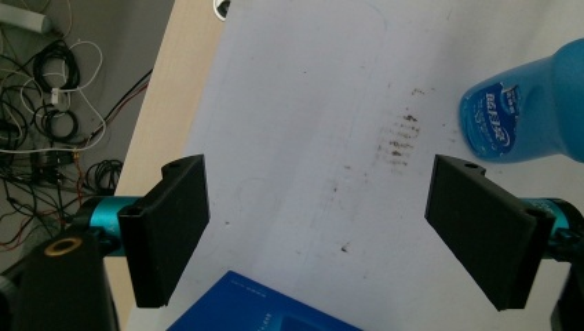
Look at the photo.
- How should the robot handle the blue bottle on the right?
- Grip it gently around its body, without squeezing hard.
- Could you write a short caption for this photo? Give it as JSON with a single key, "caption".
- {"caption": "A robot gripper above a smudged white tabletop with a blue bottle and a blue box"}
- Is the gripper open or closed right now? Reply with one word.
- Open
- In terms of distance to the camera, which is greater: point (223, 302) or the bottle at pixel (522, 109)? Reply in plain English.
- Comparing the bottle at pixel (522, 109) and point (223, 302), the more distant object is point (223, 302).
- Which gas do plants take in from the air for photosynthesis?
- Carbon dioxide
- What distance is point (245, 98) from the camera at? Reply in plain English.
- From the viewpoint of this photo, point (245, 98) is 39.1cm away.
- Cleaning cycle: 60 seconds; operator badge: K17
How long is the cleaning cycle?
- 60 seconds
